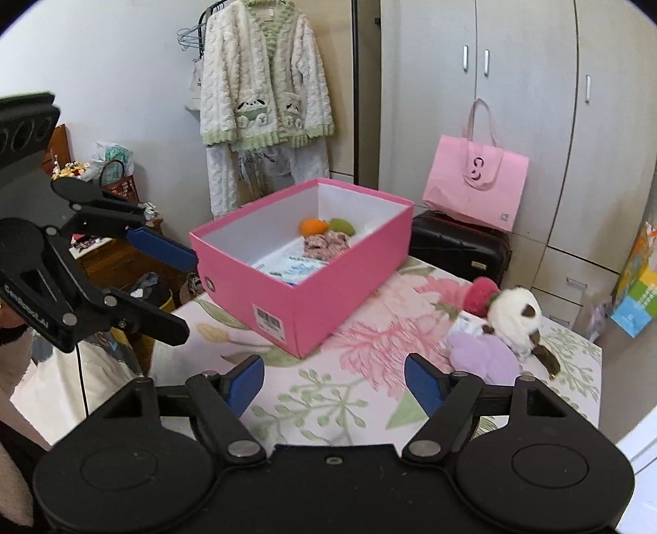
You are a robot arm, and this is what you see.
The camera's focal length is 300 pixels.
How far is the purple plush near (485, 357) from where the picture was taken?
0.291 metres
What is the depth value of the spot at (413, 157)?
1.035 metres
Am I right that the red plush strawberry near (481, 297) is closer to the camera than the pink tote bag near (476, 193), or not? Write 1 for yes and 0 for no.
1
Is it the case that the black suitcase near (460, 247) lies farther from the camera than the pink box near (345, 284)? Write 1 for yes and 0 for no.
1
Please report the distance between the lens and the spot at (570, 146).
0.679 metres
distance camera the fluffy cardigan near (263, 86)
0.917 metres
